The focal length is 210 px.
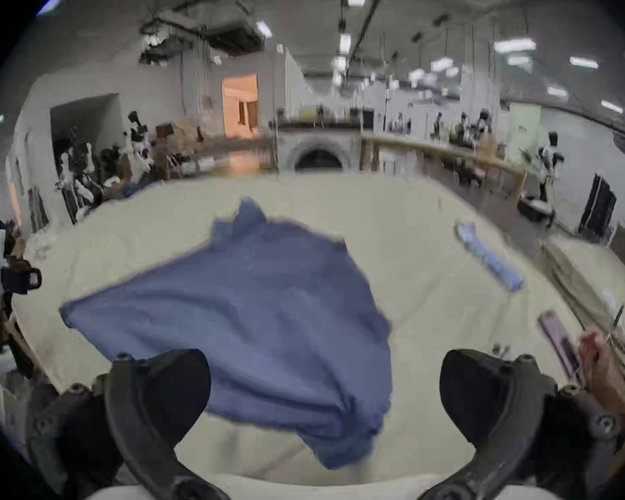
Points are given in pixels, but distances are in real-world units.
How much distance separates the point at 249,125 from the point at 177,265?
258.10 inches

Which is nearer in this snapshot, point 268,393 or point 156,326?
point 268,393

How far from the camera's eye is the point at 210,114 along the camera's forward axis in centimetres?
491.2

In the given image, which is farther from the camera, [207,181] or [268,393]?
[207,181]

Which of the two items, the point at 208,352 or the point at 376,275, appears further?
the point at 376,275

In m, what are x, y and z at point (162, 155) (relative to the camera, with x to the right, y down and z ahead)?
(-3.299, -2.045, 3.472)

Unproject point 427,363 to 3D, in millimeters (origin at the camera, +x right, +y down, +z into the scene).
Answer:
(153, 154, 226)

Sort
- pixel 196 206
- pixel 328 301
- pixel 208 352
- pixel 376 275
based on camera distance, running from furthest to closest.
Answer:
1. pixel 196 206
2. pixel 376 275
3. pixel 328 301
4. pixel 208 352

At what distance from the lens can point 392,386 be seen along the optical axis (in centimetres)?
20.6

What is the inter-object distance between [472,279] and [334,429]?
387 millimetres

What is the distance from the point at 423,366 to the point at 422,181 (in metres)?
0.98

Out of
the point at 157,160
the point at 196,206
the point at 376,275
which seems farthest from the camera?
the point at 157,160

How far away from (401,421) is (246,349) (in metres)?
0.21

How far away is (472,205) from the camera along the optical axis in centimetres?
230.2

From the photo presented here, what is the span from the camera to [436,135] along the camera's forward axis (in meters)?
4.80

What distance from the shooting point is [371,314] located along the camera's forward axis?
0.29m

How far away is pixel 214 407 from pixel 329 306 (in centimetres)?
21.0

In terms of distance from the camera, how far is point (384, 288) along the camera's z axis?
1.129ft

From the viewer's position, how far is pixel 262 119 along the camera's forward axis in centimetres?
528.2

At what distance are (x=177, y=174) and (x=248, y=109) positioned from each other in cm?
307.0

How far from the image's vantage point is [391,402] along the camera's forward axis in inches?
7.43

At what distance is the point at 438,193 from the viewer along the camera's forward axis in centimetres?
78.5

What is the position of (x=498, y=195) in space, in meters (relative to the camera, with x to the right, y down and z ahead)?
(3.567, -1.056, 2.839)
